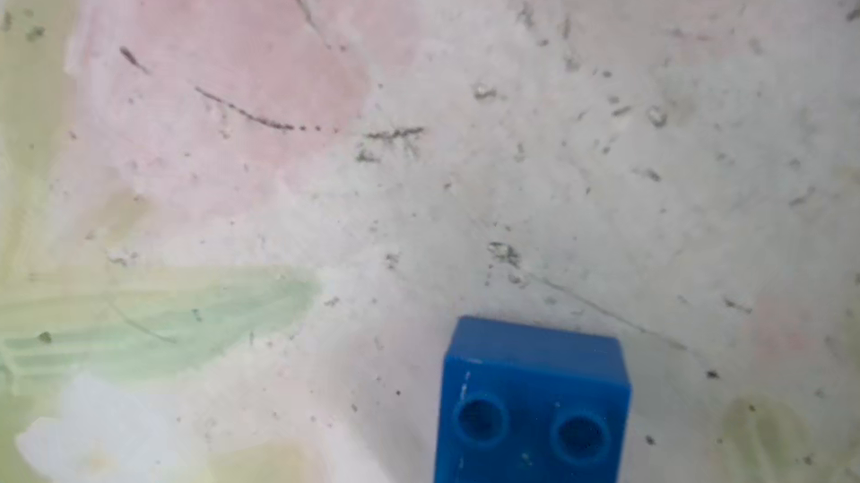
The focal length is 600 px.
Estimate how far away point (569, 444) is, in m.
0.10
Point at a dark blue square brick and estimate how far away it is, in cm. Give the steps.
Position in the image: (532, 436)
Edges: (438, 423), (622, 451)
Size in the image = sqrt((622 - 438)**2 + (451 - 423)**2) = 186 px
True size ~ 3.1 cm
Distance from the camera = focal length * true size / size in the image = 600 * 3.1 / 186 = 10.0 cm
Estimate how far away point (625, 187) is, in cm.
11.0
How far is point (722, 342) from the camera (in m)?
0.11
